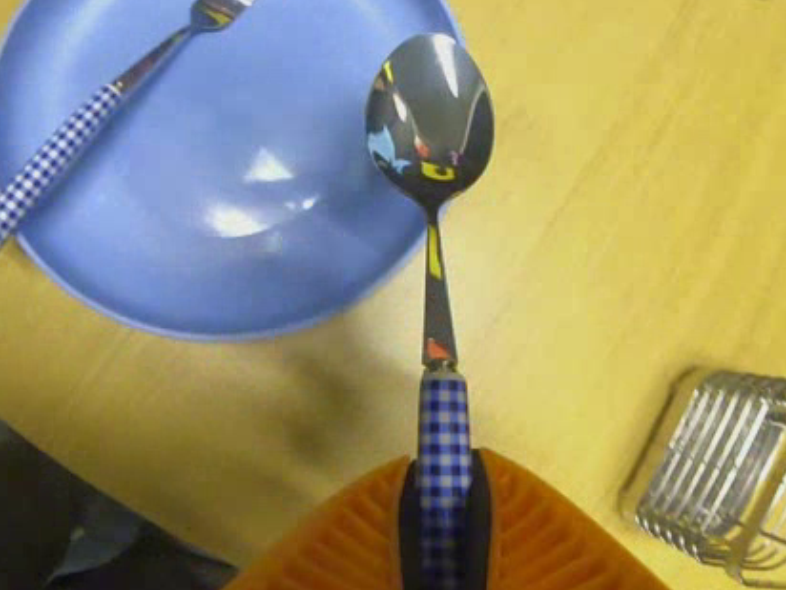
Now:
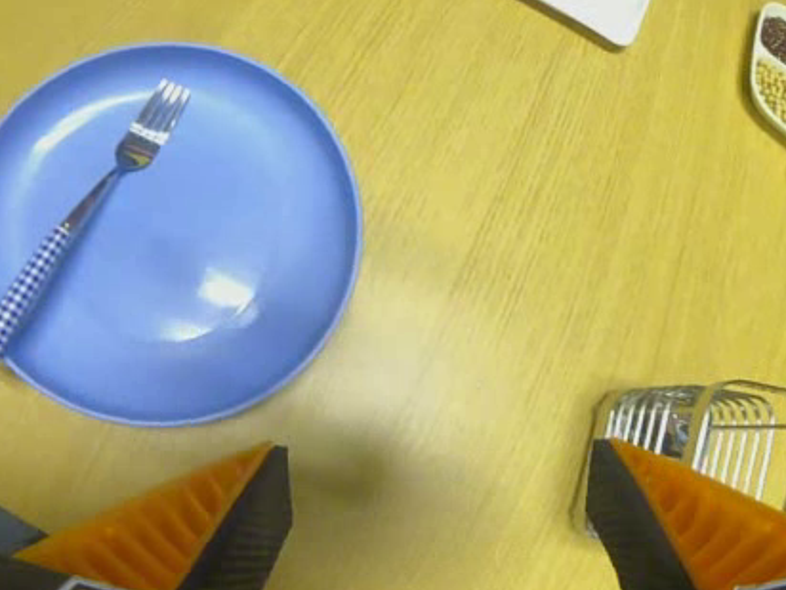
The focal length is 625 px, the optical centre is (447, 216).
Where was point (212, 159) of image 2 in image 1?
[304, 29]
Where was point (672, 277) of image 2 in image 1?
[780, 250]
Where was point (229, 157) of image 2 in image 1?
[325, 29]
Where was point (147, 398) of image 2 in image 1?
[178, 301]
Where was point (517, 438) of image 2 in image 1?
[588, 402]
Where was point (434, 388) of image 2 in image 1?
[509, 332]
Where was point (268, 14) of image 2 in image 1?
out of view
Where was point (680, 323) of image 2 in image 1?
[777, 301]
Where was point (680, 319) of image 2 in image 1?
[778, 297]
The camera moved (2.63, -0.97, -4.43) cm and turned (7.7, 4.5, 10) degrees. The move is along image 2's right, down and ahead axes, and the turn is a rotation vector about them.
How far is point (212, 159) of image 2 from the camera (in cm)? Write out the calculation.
Same point in image 1: (304, 29)
Lens distortion: too large to triangulate
Depth ≈ 31.3 cm
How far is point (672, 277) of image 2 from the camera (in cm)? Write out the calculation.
Same point in image 1: (780, 250)
Lens distortion: too large to triangulate
Depth ≈ 37.0 cm
